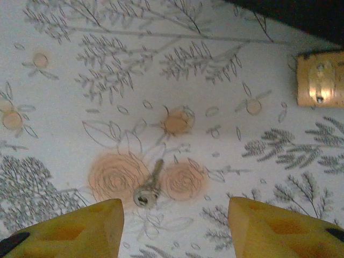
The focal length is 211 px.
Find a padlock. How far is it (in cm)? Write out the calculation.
Position in the image: (320, 79)
Edge pixels: (319, 51), (319, 106)
Apparent size = 106 − 51 = 55 px
Real size ≈ 2.9 cm
Depth = focal length × real size / apparent size = 211 × 2.9 / 55 = 11.1 cm
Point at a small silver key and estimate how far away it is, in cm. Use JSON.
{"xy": [148, 190], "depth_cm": 13.8}
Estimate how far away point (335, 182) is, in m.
0.135
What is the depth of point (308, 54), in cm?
10.9
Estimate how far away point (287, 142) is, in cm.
13.2
